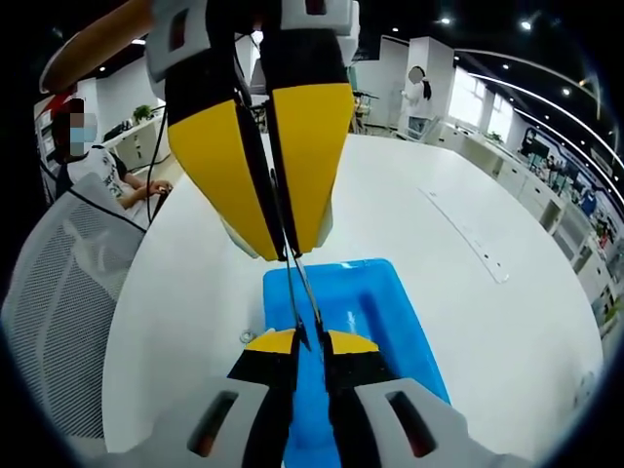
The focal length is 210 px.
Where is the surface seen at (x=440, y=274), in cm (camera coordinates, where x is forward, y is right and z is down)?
(25.0, 17.9, 5.1)

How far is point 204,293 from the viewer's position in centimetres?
20.8

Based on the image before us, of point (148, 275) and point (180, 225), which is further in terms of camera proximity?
point (180, 225)

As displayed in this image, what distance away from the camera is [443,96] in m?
2.80

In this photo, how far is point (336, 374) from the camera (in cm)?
6.6

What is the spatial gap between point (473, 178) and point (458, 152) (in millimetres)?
2413

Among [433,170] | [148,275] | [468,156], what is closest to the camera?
[148,275]

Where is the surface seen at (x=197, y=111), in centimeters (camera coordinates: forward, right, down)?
(4.0, -3.0, -3.3)

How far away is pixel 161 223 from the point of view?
0.961 ft

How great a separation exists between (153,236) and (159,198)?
604 millimetres

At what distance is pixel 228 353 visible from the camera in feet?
0.53

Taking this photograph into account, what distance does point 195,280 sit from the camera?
22.0 centimetres

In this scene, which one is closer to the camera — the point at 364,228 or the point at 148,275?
the point at 148,275

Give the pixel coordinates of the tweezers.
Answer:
[310,293]

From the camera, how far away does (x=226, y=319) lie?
189mm

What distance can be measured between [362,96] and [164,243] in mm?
1928

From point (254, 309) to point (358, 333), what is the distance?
109mm

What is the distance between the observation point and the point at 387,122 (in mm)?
3788
